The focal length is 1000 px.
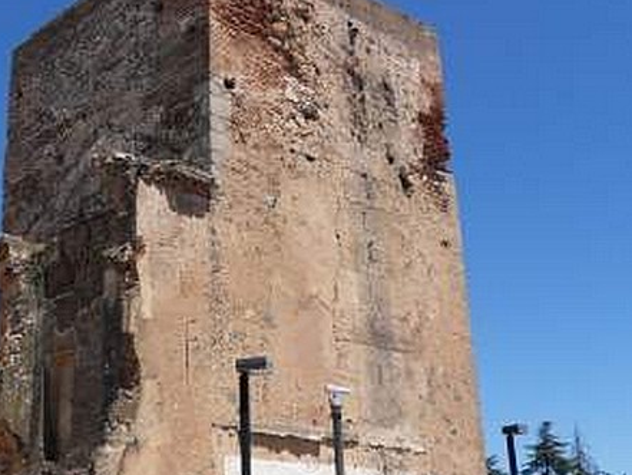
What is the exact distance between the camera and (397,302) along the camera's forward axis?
59.7 ft

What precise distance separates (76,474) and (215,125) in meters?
5.68

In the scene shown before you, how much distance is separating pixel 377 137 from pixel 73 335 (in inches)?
278

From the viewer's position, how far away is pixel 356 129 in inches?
729

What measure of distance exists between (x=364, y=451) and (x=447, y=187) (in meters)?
6.12

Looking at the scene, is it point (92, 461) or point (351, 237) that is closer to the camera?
point (92, 461)

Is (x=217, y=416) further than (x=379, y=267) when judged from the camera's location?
No

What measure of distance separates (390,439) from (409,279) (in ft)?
10.0

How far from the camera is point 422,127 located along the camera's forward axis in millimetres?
20102

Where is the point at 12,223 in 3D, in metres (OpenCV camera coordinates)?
(-5.95, -0.28, 19.36)

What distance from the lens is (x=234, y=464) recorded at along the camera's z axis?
14461mm

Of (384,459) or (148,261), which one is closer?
(148,261)

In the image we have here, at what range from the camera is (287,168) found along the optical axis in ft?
55.1

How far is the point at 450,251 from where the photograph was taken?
19.8 metres

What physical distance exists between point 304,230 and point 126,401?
184 inches

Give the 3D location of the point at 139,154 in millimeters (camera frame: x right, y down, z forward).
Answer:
(-2984, -1408, 16775)

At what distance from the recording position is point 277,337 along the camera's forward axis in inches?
620

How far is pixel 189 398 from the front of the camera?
14158 mm

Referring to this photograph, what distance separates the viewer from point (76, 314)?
15.2 m

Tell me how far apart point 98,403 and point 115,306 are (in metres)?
1.38

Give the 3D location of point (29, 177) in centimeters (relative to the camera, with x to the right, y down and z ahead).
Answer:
(-561, -118, 1936)
